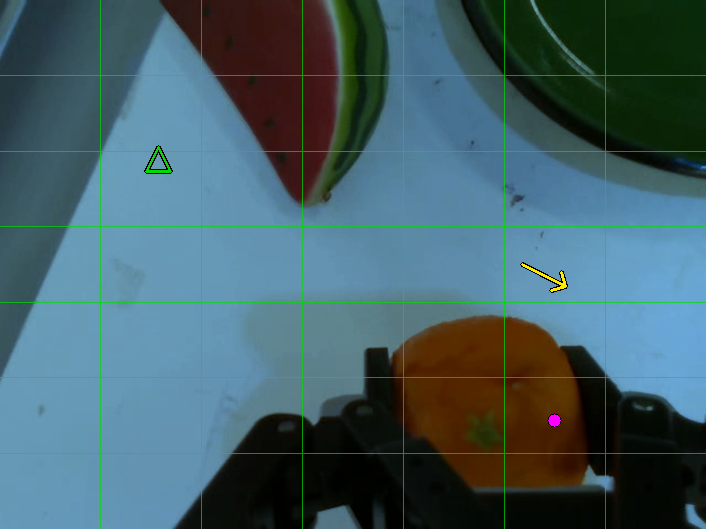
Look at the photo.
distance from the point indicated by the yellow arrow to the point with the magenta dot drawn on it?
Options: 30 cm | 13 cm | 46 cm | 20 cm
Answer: 13 cm
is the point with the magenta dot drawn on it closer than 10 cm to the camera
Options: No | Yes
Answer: No
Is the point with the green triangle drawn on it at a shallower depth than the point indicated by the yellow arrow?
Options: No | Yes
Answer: No
